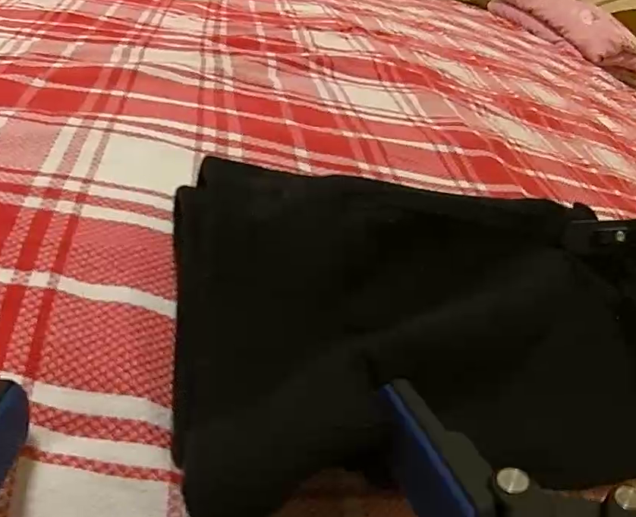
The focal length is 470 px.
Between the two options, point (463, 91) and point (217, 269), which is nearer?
point (217, 269)

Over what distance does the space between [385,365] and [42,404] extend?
107 millimetres

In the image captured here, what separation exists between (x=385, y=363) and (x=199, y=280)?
0.067 meters

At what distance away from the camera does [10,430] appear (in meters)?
0.086

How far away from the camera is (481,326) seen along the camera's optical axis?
0.171 meters

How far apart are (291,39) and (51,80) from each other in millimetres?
272

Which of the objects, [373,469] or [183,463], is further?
[373,469]

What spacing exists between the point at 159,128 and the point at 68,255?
0.106m

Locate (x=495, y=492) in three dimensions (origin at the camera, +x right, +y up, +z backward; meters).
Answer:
(0.037, -0.044, -0.078)

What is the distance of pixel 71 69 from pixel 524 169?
0.336 meters

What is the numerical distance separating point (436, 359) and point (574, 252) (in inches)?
5.11

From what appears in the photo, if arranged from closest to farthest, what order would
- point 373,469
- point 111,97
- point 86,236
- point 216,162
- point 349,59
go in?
point 373,469, point 86,236, point 216,162, point 111,97, point 349,59

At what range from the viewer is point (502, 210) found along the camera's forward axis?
0.216 meters

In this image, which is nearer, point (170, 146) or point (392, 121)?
point (170, 146)

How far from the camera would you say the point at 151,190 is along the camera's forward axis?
0.607ft

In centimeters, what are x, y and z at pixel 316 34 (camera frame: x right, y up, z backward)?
(0.9, 24.6, -47.6)

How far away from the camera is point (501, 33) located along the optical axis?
1012mm

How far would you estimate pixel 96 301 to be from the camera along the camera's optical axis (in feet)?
0.446

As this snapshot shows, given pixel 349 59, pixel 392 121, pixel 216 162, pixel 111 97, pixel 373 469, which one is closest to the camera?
pixel 373 469

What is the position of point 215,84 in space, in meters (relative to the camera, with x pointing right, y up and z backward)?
(-0.066, 0.120, -0.298)

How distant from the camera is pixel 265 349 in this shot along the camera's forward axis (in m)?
0.140

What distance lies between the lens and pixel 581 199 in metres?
0.332

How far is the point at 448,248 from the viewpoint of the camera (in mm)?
194
